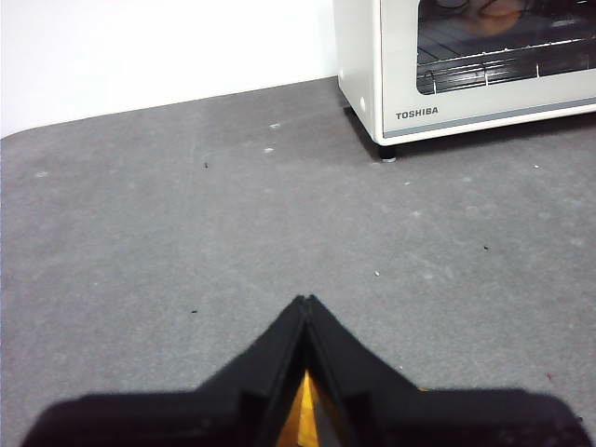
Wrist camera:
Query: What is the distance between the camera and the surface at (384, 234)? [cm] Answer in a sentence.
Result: That's 34.4 cm.
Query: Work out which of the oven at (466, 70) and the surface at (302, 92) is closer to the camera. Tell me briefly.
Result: Should be the oven at (466, 70).
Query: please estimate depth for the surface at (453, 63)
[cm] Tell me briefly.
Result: Maybe 38.6 cm.
